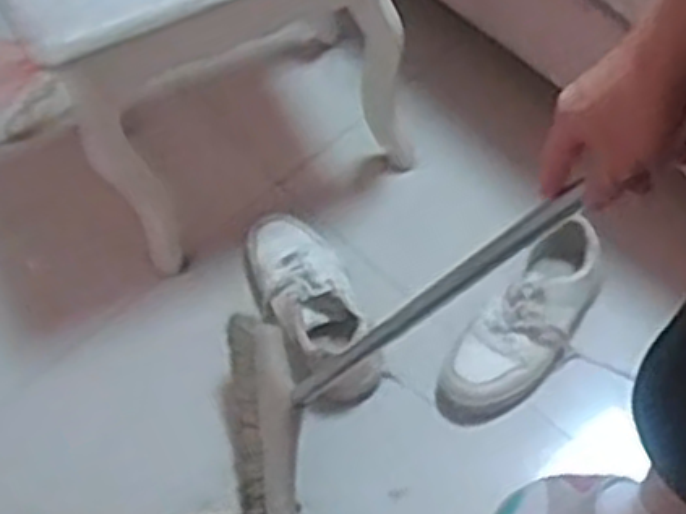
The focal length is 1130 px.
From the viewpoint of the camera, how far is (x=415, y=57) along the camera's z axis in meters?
1.597

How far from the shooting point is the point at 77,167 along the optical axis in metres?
1.726

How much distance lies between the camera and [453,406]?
1.378m

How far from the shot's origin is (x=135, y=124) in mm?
1530

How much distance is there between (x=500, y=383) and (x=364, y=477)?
197mm

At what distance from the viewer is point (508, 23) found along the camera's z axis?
1.644 m

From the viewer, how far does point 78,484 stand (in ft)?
5.059

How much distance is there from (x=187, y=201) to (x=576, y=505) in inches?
25.41

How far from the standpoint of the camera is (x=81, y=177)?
173.2 centimetres

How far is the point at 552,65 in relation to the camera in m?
1.679

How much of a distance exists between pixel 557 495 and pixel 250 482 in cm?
35.5

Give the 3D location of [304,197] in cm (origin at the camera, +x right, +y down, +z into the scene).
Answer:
(-4.7, -8.0, 155.8)

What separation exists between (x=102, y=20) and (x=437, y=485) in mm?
634

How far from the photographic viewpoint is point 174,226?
1.503m

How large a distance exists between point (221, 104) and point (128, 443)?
47.5cm

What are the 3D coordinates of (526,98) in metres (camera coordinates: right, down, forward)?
(0.270, -0.232, 1.642)

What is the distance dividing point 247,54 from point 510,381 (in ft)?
2.001

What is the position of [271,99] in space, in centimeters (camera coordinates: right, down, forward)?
(-9.3, -21.7, 161.7)
